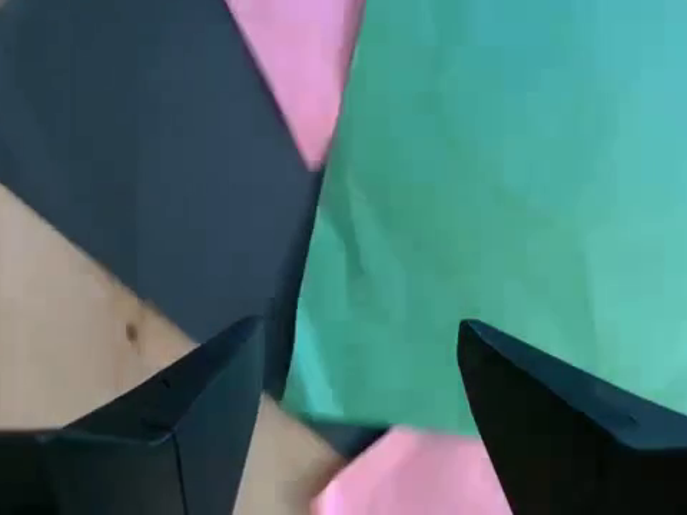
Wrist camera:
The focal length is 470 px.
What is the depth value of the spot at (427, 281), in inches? 7.1 in.
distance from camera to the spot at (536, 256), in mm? 197 mm.
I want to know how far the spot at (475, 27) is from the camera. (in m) 0.194 m.
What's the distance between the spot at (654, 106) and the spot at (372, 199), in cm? 15.0 cm.
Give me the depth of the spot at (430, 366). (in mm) 179 mm.
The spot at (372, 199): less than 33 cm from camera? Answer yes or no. Yes.
